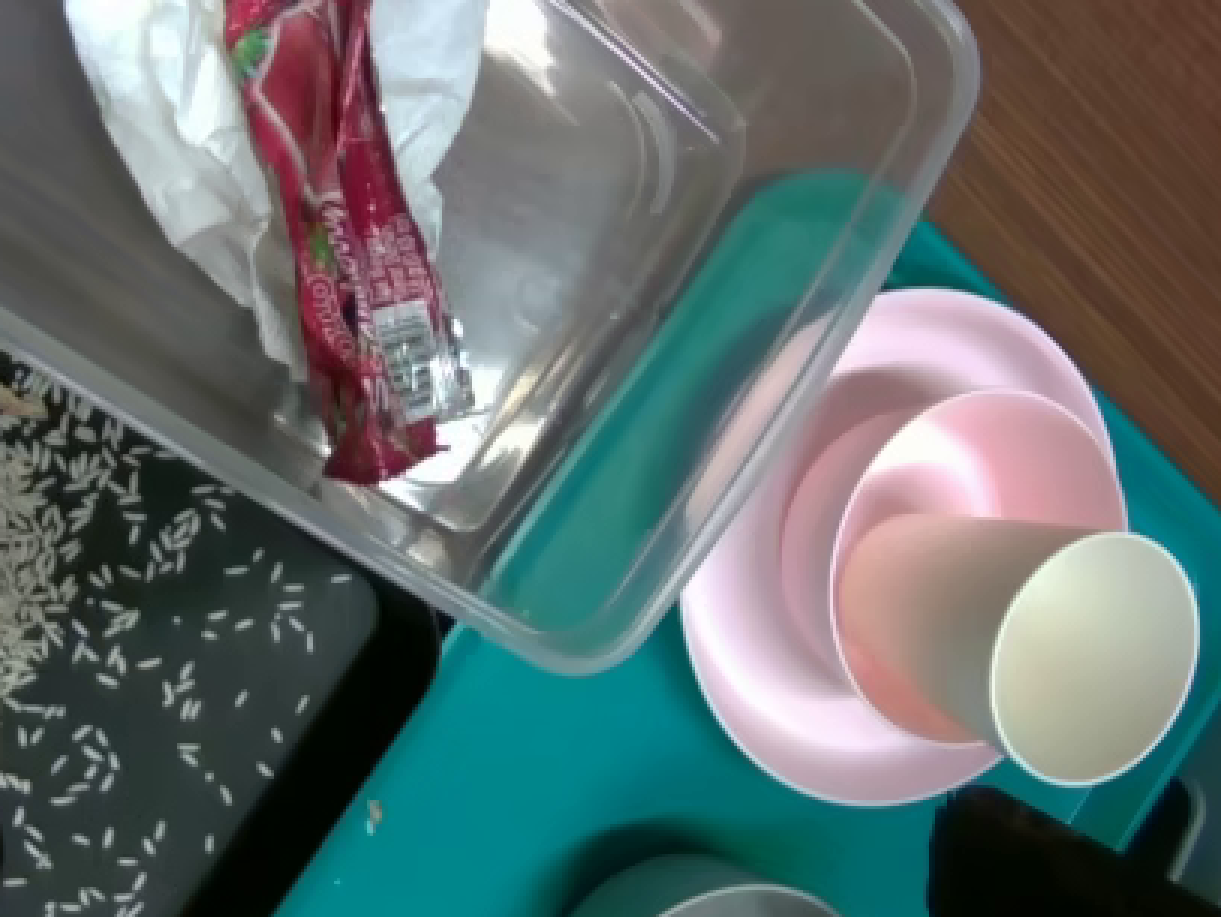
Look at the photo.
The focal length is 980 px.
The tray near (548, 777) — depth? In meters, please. 0.340 meters.
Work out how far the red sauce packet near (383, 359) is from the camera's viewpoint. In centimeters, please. 27.0 centimeters.
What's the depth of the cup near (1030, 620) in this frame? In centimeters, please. 27.5 centimeters.
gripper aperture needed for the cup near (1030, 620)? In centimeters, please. 6.6 centimeters.
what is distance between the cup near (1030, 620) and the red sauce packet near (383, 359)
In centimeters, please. 19.7 centimeters.
